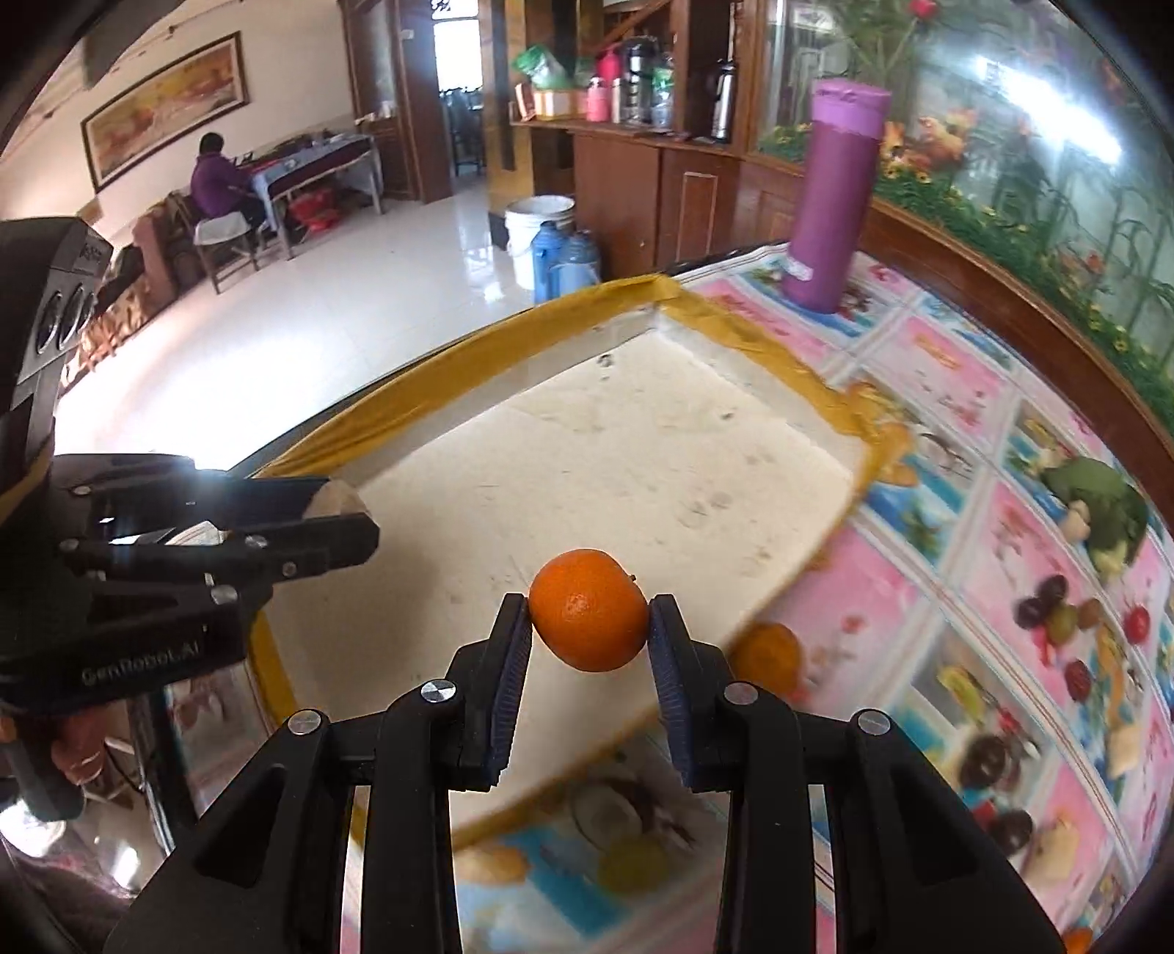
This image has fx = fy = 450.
Where would you grab the purple flask, its left or right side, to pull it in toward the middle of the image?
Left.
Suppose the robot is aiming for the purple flask but is positioned above the orange @ (588, 610) by mistake. To fix this, should it move right or left?
Right.
In a top-to-bottom list of what's in the photo, would the orange @ (588, 610) be placed after the purple flask?
Yes.
Pulled directly away from the camera, would the orange @ (588, 610) lead the way ahead of the purple flask?
No.
